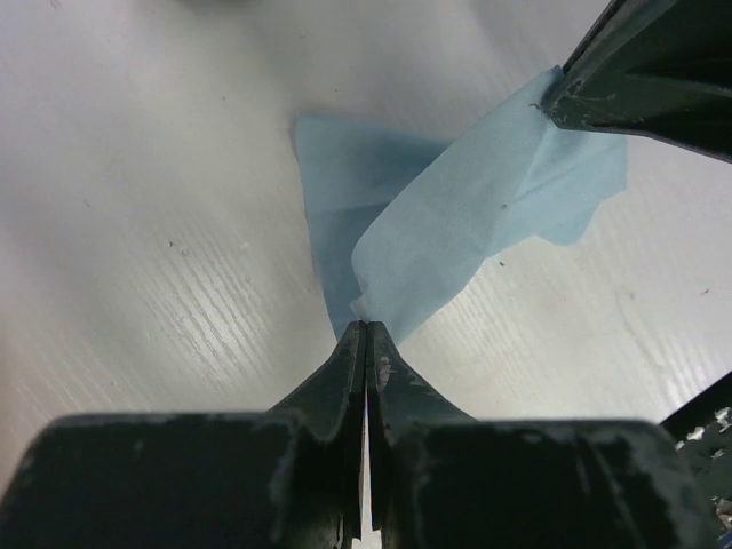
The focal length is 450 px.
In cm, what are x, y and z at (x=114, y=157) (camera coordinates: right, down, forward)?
(-9.4, -4.2, 16.2)

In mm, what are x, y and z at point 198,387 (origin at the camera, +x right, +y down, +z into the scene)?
(-69, 45, 175)

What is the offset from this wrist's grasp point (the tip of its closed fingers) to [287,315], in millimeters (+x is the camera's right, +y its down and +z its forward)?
(-32, -3, 29)

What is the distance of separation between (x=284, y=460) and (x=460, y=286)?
0.450 feet

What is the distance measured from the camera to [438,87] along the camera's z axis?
18.0cm

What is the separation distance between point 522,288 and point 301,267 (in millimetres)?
96

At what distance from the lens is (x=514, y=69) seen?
184 millimetres

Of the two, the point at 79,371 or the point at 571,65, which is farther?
the point at 79,371

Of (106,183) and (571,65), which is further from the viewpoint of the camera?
(106,183)

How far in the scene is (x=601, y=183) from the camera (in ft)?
0.591

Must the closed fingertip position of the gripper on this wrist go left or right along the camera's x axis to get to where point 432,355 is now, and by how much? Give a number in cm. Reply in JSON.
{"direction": "right", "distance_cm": 2.8}

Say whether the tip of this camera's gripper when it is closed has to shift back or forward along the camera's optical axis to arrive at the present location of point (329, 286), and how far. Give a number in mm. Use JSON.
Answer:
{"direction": "forward", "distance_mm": 30}

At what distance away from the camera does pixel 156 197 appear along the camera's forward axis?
165 mm

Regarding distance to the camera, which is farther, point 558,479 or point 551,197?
point 551,197

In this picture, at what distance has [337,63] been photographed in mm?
172

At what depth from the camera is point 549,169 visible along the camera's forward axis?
0.523 feet

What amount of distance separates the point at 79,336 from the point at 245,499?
170 mm

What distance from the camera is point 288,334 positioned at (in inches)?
7.07

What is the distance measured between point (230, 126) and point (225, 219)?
3.5 cm

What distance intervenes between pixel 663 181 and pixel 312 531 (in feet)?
0.727

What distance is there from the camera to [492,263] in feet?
0.628

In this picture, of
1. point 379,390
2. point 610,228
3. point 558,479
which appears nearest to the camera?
point 558,479

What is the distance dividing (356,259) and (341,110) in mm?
63

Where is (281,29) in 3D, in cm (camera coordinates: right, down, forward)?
(-3.4, -9.2, 16.7)

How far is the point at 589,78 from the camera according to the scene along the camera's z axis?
4.41 inches

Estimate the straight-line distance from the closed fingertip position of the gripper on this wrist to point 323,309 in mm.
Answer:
37

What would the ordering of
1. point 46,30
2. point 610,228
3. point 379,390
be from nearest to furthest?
point 379,390 → point 46,30 → point 610,228
